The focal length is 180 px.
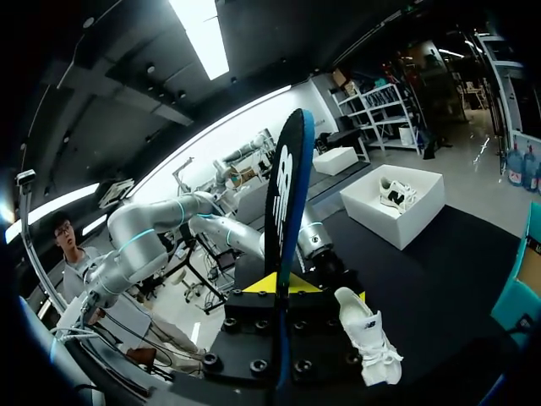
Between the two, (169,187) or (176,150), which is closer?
(176,150)

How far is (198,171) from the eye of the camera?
430.0 cm

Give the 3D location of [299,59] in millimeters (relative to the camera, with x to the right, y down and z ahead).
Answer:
(470, -4297, 3797)

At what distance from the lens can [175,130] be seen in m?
3.898

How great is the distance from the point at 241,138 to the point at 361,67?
3.348 m

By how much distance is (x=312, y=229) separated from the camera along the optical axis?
1.667 ft

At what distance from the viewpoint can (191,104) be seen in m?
3.574

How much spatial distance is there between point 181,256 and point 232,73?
13.496 ft

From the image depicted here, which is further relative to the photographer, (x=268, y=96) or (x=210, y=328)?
(x=268, y=96)

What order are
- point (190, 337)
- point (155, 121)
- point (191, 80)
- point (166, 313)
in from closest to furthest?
point (190, 337) < point (166, 313) < point (191, 80) < point (155, 121)

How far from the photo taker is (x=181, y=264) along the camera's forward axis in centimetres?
154.1

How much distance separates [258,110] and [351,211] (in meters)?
4.421

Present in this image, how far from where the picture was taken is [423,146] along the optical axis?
2333 millimetres

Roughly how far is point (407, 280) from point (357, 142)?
385.7 centimetres

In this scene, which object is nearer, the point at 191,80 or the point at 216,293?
the point at 216,293

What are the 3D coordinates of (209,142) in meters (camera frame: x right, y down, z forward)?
(-1.968, -1.742, 4.199)

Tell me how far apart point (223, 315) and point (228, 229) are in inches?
63.32

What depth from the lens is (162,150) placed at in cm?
397.4

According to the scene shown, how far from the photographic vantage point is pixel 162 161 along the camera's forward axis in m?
3.978

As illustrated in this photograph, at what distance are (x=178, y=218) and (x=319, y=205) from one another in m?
0.850

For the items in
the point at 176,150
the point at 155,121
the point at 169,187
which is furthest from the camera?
the point at 169,187

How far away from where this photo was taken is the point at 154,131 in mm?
3544

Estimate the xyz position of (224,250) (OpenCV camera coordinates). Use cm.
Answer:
(-71.1, 51.4, 202.0)
